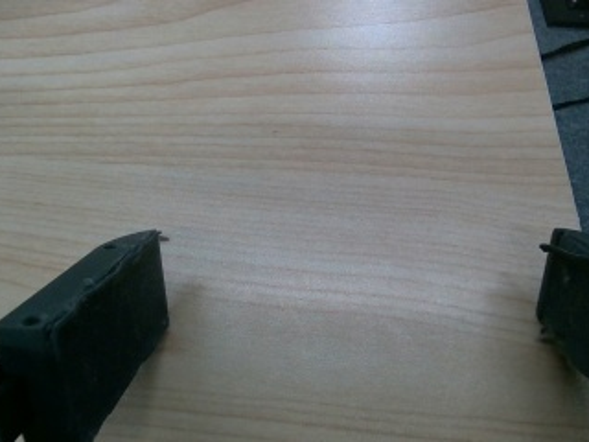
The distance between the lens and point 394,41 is 13.9 centimeters.
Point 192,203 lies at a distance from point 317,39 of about 7.5 centimeters.
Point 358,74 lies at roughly 13.3 centimeters from the camera.
